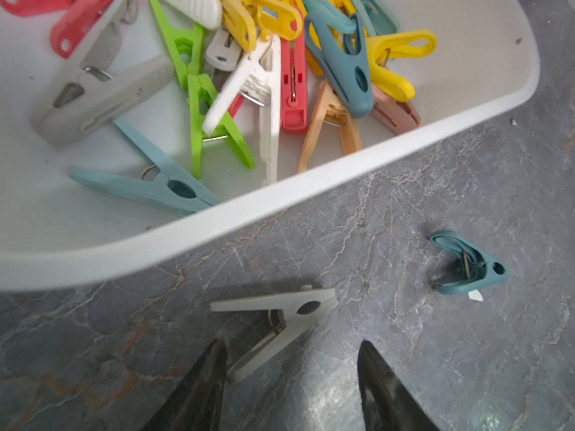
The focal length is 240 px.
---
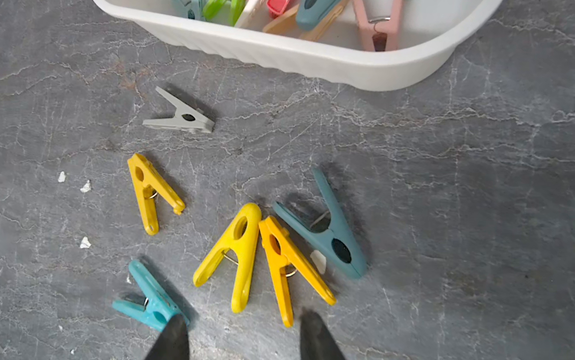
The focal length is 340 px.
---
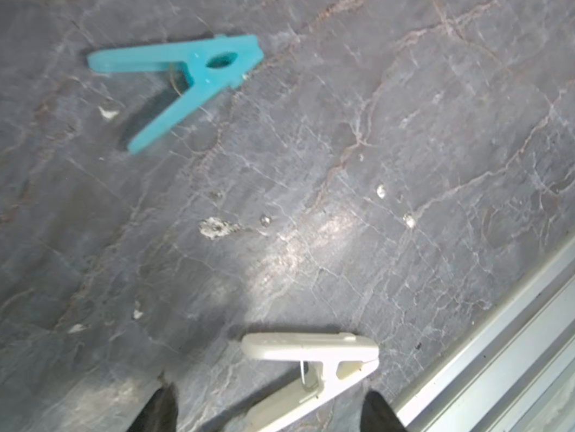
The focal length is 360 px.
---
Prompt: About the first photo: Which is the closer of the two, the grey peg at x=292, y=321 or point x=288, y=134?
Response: The grey peg at x=292, y=321.

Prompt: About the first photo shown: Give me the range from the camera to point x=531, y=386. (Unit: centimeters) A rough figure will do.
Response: 15 centimeters.

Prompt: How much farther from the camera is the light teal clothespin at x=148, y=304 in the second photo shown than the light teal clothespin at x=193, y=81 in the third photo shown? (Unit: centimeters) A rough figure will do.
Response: 10 centimeters.

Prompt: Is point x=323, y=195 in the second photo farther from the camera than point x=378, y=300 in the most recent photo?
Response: Yes.

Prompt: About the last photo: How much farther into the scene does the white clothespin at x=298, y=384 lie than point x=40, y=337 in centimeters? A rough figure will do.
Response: 4 centimeters.

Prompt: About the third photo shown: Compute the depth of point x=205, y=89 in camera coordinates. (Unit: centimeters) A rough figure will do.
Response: 12 centimeters.

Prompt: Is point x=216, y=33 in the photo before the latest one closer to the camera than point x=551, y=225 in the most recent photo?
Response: Yes.

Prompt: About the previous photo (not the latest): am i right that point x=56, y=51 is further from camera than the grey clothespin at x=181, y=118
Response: Yes.

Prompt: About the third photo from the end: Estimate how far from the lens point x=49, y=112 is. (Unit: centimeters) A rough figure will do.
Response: 9 centimeters.

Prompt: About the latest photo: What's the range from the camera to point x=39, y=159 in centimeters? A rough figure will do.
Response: 11 centimeters.

